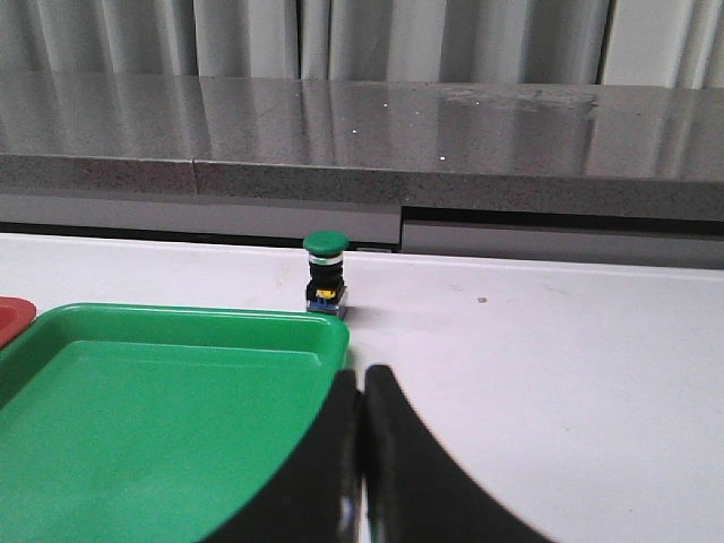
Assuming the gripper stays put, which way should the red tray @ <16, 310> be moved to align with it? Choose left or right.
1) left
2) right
2)
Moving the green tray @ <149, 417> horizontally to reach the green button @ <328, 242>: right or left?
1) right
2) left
1)
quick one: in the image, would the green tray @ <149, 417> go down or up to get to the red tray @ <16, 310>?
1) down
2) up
2)
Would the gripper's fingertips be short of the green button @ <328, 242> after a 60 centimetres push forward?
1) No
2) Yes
1)
